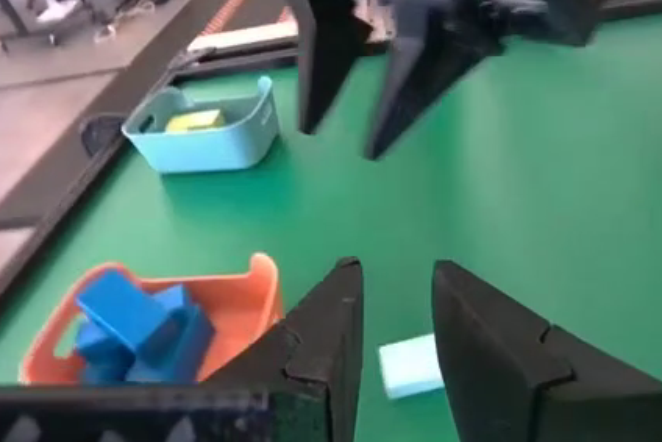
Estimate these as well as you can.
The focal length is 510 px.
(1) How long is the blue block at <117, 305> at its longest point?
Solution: 6.6 cm
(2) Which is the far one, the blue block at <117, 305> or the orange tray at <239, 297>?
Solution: the orange tray
